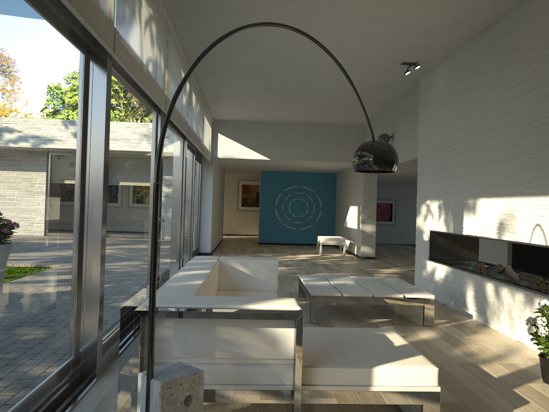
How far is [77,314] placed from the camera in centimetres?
300

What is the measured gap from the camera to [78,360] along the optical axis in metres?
3.02

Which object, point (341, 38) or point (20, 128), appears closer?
point (20, 128)

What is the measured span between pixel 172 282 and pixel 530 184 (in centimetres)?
314

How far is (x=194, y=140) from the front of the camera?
7527 mm

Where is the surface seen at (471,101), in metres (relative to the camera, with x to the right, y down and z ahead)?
(2.18, -1.08, 5.25)

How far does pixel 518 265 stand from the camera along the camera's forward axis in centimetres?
829

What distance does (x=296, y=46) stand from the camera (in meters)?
5.67

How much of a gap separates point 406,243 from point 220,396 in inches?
551

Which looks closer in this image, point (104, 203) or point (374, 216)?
point (104, 203)

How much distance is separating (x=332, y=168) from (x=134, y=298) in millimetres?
10622

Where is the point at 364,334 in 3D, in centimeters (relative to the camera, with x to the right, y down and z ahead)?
(55, 82, 289)

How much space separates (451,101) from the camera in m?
5.79

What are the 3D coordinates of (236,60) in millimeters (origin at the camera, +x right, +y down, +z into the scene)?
(-501, -1843, 6307)

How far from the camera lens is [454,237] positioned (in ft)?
21.0

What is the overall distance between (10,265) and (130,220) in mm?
1781

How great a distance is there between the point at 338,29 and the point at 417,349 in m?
3.31

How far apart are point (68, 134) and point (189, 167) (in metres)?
5.48

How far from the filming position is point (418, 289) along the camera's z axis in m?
4.99

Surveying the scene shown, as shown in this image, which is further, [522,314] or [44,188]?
[522,314]

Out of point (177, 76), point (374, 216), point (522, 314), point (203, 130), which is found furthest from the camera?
point (374, 216)

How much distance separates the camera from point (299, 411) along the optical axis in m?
2.19

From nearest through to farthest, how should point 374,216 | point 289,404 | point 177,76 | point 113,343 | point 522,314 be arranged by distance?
point 289,404 < point 113,343 < point 522,314 < point 177,76 < point 374,216
